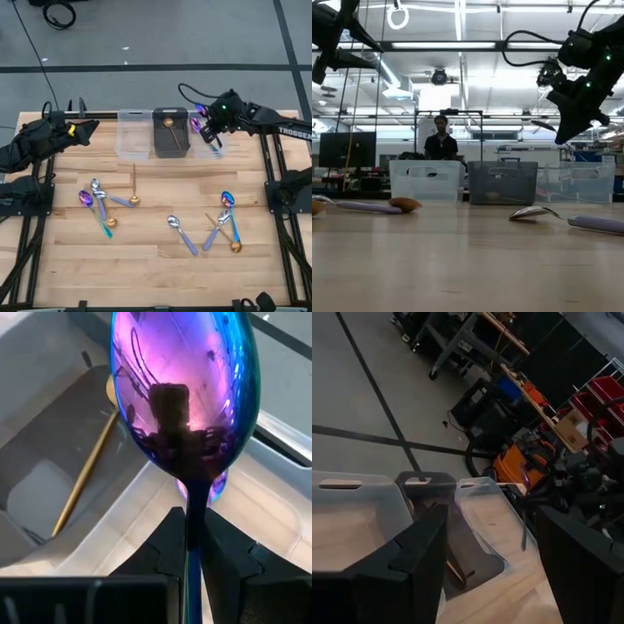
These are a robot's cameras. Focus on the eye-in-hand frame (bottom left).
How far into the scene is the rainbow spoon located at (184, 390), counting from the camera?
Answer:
0.077 m
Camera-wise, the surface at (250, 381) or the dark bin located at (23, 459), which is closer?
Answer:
the surface at (250, 381)
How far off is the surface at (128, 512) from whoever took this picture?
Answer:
0.254 m
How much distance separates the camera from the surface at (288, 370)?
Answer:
1.321 m
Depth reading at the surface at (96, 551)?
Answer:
0.243 m
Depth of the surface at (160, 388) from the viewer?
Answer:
0.077 m
